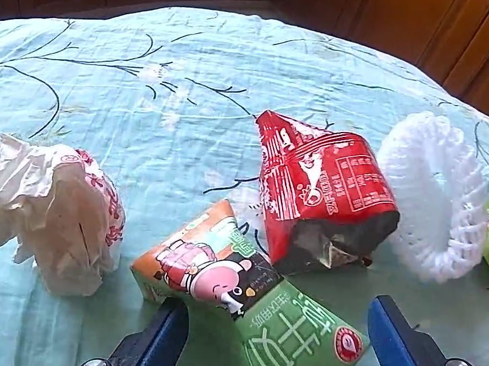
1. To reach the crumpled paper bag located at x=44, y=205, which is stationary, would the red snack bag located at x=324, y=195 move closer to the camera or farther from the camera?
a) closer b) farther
a) closer
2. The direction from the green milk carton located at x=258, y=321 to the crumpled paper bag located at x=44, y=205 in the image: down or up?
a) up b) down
a) up
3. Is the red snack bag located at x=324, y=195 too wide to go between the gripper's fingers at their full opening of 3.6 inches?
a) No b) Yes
a) No
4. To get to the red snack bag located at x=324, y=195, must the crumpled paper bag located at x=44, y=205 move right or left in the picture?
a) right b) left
a) right
